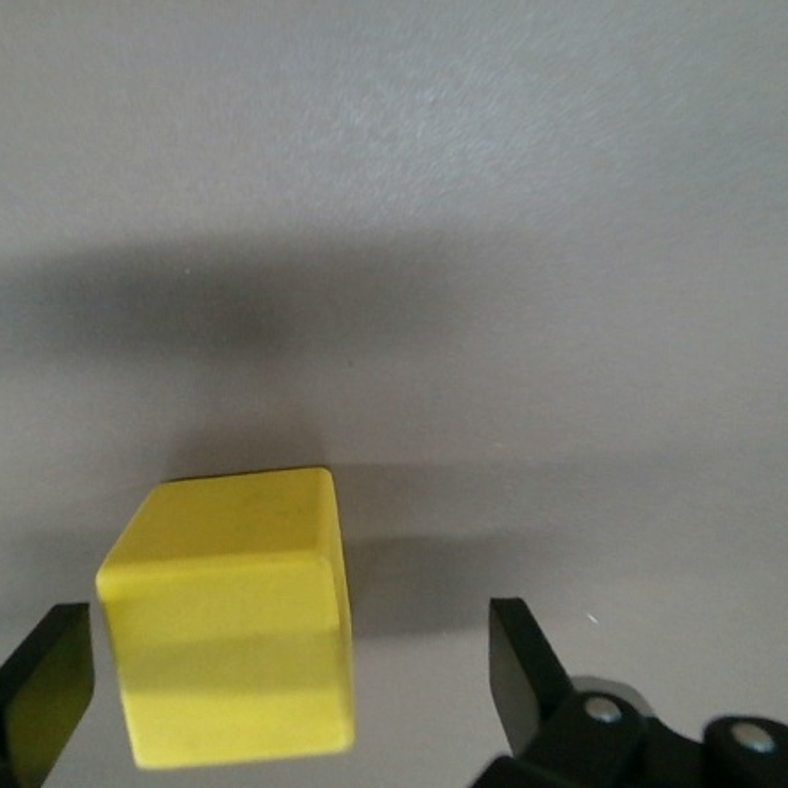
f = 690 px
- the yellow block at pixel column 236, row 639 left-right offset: left: 1.0 cm
